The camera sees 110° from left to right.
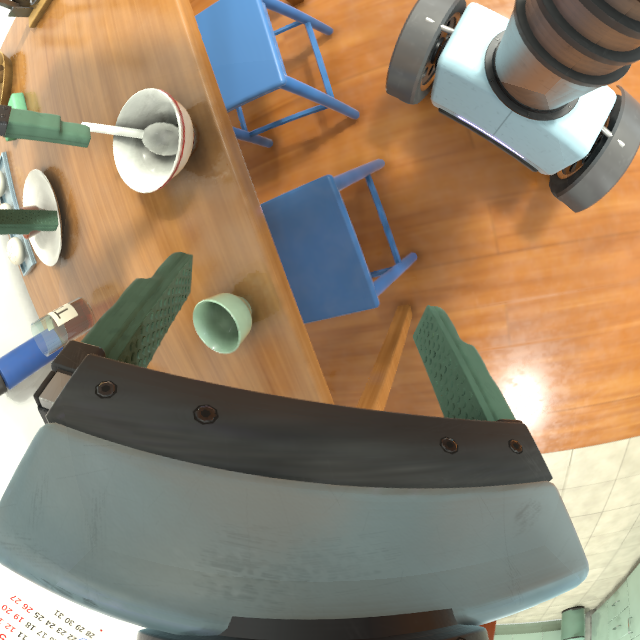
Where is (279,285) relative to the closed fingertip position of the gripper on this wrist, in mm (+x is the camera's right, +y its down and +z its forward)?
(-40, -28, 210)

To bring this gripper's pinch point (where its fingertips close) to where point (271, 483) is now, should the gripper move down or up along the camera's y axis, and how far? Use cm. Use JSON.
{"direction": "down", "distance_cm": 3.7}

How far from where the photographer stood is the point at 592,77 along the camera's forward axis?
219 mm

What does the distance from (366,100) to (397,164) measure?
0.23 metres

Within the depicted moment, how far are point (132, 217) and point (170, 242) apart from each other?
81mm

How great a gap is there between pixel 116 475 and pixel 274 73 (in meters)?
0.69

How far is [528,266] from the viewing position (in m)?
0.89

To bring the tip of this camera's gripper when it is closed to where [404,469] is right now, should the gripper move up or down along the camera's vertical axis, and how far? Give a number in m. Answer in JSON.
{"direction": "down", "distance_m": 0.039}

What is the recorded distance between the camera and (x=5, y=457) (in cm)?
53.8

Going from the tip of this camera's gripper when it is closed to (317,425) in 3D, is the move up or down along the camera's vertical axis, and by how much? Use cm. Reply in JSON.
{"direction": "down", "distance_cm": 3.1}

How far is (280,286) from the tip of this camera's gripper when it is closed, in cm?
21.6

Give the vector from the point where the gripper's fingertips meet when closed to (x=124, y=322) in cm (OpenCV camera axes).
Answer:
(-5.4, 1.1, -6.4)

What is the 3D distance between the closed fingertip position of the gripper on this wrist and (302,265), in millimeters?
535

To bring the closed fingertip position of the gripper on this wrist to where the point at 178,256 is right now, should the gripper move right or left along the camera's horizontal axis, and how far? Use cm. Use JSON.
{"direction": "left", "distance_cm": 5.6}

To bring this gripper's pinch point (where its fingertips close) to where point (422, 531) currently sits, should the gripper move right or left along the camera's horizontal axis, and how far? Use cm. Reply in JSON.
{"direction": "right", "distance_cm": 2.1}

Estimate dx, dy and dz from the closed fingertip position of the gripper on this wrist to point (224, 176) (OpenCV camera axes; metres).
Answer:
(-0.097, -0.142, 0.170)

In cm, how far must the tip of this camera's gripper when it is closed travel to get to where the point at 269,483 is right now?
11.0

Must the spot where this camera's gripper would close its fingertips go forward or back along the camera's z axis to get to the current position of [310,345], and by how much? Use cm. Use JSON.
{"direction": "forward", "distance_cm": 25.1}

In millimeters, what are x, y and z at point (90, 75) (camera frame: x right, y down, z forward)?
(-342, -364, 316)

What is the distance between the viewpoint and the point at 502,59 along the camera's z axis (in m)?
0.36
